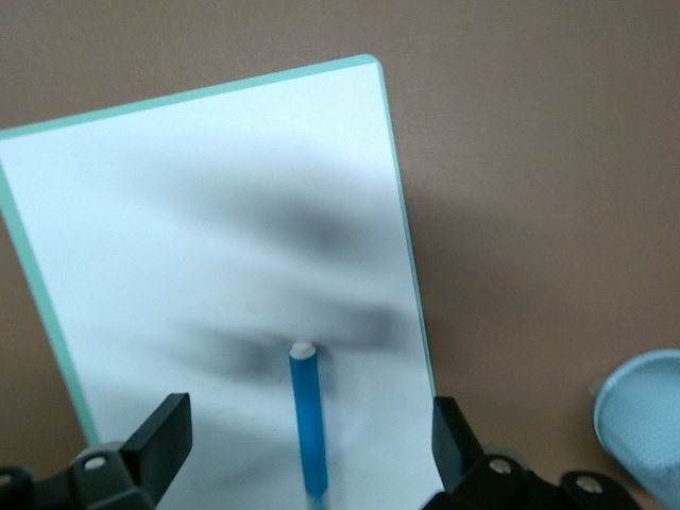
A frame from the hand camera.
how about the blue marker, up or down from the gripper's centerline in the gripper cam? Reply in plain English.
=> It has to go down to point at the blue marker.
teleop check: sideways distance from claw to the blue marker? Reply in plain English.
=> Probably 1.0 cm left.
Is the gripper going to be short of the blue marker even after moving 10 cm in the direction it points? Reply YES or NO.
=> NO.
